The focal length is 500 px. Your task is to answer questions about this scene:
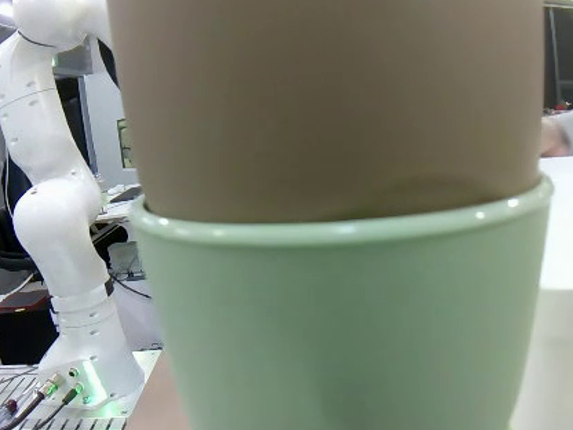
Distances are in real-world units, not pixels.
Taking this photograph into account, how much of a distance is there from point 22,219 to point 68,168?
120 millimetres

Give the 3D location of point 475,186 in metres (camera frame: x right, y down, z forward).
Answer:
(0.026, -0.004, 0.064)

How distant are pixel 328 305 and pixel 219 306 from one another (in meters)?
0.016

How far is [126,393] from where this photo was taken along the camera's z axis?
813mm

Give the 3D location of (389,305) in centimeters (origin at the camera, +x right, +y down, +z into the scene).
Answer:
(1.3, 1.2, 6.3)

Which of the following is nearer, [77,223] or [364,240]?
[364,240]

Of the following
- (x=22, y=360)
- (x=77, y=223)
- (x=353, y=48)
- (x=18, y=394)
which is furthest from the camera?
(x=22, y=360)

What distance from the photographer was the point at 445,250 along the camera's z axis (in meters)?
0.061

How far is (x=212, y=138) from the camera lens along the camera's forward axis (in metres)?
0.065

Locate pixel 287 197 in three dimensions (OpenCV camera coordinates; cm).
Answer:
(0.0, -0.2, 6.4)

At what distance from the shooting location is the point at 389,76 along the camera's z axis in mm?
59

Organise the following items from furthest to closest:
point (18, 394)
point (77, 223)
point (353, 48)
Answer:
point (18, 394) > point (77, 223) > point (353, 48)

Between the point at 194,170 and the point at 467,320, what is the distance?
1.74 inches

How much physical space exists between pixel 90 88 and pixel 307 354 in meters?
6.876

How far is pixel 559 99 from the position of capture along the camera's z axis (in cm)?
613.8

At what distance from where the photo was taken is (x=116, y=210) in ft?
8.238

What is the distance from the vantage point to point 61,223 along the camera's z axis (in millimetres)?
714

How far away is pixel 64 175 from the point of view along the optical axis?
2.513ft

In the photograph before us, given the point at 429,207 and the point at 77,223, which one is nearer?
the point at 429,207

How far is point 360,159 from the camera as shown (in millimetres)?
62

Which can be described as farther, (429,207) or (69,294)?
(69,294)
